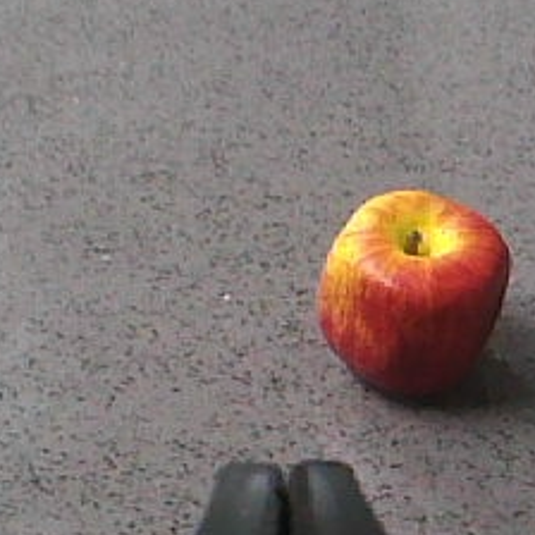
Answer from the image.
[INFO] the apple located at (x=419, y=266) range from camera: 42 centimetres
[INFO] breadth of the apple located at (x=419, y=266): 6 centimetres
